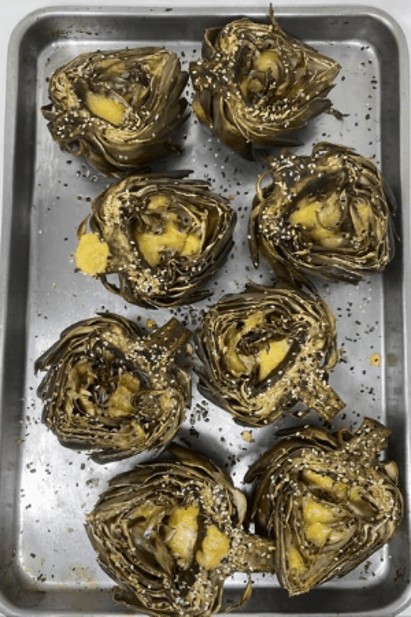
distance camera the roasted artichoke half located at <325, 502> 33.9in
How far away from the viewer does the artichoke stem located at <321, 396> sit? 33.8in
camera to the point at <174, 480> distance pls 33.6in
